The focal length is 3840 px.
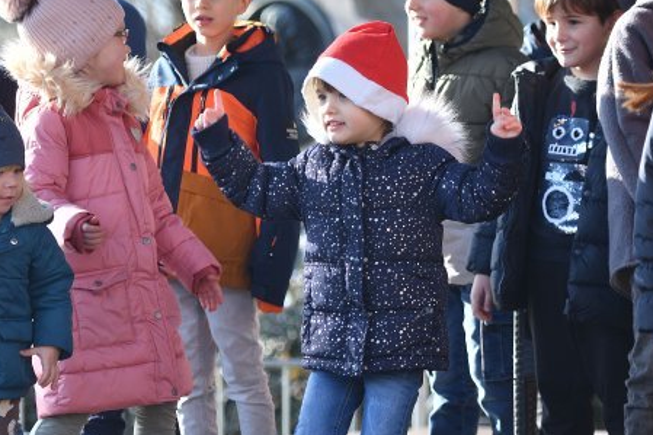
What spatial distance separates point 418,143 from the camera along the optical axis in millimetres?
10703

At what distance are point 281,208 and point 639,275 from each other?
4.45 feet

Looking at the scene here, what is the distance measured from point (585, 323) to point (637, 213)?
193 cm

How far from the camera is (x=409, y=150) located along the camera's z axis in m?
10.6

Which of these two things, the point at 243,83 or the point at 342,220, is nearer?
the point at 342,220

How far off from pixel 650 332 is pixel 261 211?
148 centimetres

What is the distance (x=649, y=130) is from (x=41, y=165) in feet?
7.40

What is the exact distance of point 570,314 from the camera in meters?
11.8

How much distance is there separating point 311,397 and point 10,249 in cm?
94

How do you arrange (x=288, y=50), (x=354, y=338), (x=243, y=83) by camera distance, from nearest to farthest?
(x=354, y=338), (x=243, y=83), (x=288, y=50)

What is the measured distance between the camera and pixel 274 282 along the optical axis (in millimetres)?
12759

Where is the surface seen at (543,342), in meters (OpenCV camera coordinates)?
(0.69, 0.40, 12.16)

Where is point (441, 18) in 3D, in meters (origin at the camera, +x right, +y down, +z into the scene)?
(0.38, -0.67, 12.86)

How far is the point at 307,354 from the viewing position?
10.6m

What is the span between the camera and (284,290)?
12.8 meters

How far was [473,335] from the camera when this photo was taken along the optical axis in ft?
43.4

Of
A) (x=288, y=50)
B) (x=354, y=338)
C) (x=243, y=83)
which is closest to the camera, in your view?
(x=354, y=338)

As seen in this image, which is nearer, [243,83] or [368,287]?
[368,287]

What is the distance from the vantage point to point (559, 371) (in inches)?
480

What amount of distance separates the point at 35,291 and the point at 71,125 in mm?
1048

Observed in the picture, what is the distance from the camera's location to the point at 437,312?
1056 cm

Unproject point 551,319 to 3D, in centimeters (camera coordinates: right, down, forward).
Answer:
(71, 32, 1212)
